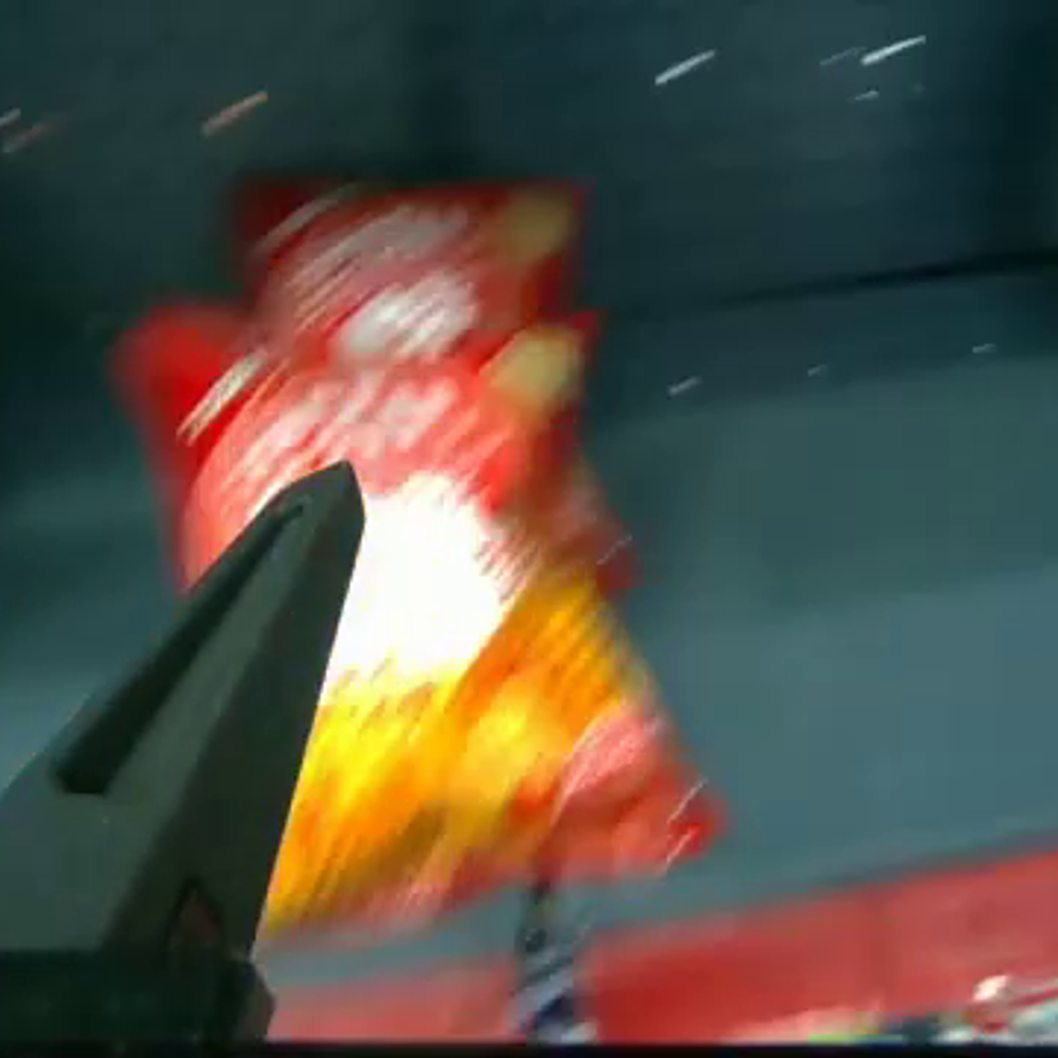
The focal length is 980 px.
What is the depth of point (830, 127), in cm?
43.0
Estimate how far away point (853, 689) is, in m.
0.326
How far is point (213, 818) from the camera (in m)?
0.083
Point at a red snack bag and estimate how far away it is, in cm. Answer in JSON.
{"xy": [495, 774], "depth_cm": 24.5}
